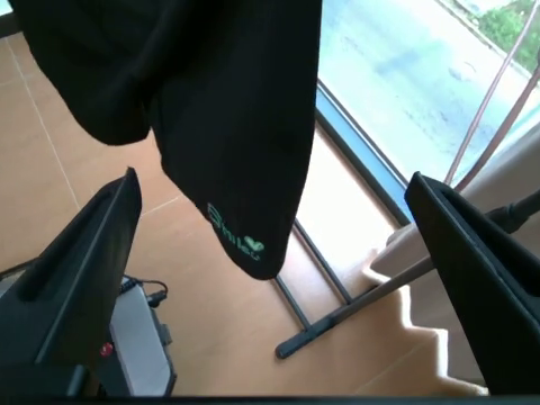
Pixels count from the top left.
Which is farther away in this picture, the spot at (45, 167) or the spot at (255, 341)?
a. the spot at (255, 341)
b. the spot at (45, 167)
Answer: b. the spot at (45, 167)
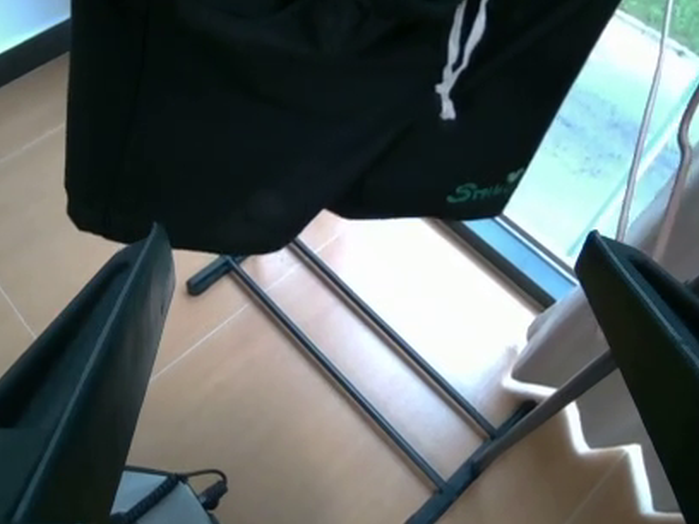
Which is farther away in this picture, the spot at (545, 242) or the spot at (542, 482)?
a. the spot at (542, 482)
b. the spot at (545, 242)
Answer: b. the spot at (545, 242)
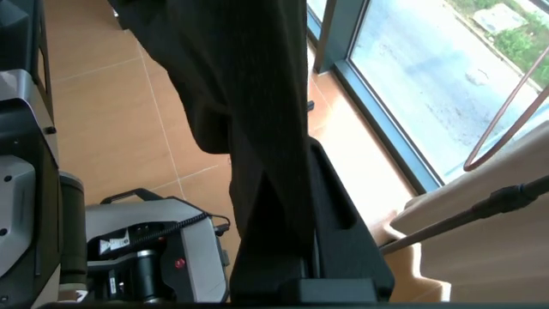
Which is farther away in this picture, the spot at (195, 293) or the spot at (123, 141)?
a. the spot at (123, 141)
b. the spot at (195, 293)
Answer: a. the spot at (123, 141)
